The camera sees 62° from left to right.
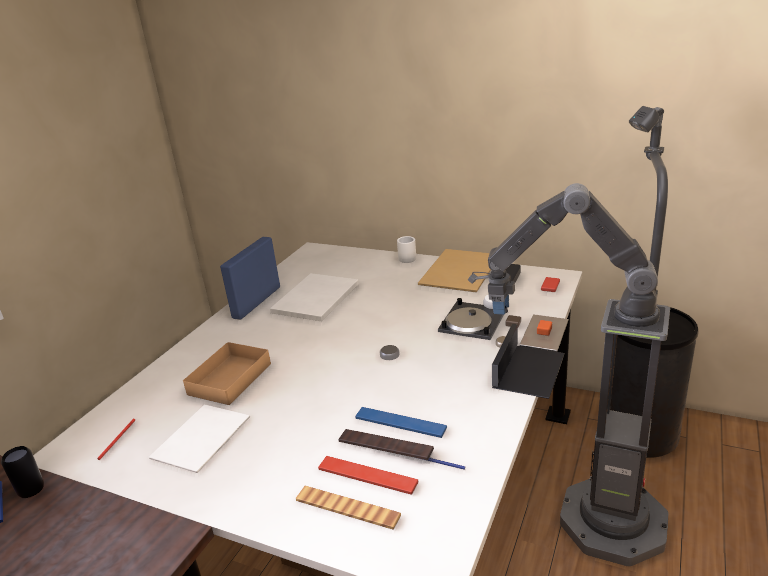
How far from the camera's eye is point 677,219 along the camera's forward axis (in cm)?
259.1

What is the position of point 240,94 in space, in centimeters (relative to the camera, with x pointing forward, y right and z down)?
(318.6, -72.2, -97.3)

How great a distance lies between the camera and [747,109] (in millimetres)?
2315

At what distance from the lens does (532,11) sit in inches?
96.91

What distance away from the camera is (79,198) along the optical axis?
3.03m

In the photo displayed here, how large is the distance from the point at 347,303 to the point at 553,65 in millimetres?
1258

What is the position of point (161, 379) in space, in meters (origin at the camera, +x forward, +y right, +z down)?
(2.215, -0.778, 0.320)

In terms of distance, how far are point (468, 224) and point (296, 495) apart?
1.69 m

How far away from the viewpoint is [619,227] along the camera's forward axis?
1866mm

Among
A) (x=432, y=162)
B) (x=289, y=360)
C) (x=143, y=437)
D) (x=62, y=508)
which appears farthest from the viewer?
(x=432, y=162)

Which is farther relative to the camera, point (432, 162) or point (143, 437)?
point (432, 162)

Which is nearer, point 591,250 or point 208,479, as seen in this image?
point 208,479

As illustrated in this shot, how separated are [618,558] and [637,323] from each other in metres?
0.90

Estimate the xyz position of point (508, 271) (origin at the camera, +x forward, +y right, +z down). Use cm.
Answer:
(262.7, 51.6, -6.8)

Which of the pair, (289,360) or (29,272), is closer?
(289,360)

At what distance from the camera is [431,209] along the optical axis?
9.964ft

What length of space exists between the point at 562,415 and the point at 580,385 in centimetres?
26.2

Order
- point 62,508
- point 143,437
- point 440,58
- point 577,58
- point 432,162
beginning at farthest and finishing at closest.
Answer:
1. point 432,162
2. point 440,58
3. point 577,58
4. point 143,437
5. point 62,508

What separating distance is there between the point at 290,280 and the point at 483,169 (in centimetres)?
99.6

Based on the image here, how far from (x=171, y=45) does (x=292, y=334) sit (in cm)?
178.5

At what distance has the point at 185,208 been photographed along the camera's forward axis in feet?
12.13

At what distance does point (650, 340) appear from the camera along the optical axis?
2.49m

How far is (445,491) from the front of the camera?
5.386 feet
